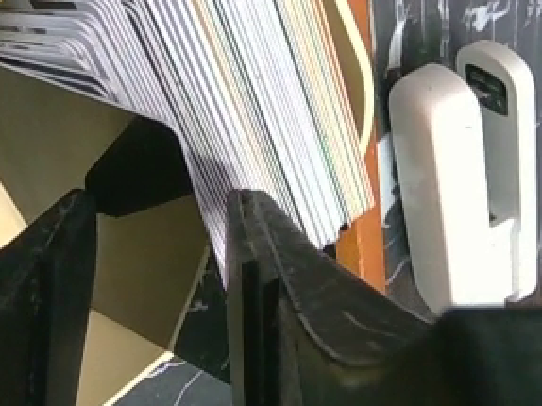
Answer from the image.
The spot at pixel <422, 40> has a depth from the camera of 24.9 centimetres.
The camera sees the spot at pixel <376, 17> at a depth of 23.3 centimetres.
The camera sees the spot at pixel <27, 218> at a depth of 18.9 centimetres.
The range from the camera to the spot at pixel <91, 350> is 19.0 centimetres.
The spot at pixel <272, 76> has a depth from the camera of 14.7 centimetres.
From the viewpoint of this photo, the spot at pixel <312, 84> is 15.5 centimetres away.
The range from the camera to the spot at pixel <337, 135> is 16.6 centimetres.
